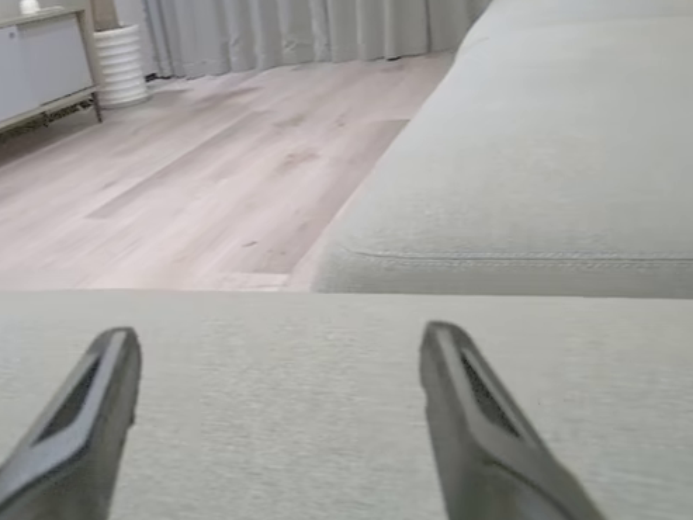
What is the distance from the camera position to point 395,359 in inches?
13.59

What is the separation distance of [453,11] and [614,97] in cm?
287.9

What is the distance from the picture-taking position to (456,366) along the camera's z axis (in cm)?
9.7

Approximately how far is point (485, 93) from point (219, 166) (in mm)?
1322

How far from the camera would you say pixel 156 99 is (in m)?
3.433

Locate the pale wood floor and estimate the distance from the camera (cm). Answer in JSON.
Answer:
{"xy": [158, 193], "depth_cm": 192.8}

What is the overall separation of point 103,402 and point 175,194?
1.885m

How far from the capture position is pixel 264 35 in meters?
3.770

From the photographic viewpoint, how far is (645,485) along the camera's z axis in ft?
0.817

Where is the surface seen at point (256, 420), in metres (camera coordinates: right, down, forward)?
(-0.040, 0.071, 0.301)

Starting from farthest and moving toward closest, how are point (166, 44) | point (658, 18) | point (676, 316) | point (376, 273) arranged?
point (166, 44) → point (658, 18) → point (376, 273) → point (676, 316)

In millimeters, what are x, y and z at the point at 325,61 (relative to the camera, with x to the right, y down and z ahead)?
(-121, -1049, 3725)

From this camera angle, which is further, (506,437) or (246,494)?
(246,494)

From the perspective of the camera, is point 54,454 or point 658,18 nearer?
point 54,454

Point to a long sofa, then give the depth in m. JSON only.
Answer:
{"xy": [690, 152], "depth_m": 0.627}

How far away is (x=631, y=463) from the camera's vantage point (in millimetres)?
259

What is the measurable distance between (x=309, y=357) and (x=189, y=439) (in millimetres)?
84

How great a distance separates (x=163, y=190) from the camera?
1.947 m

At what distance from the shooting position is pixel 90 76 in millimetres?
2946
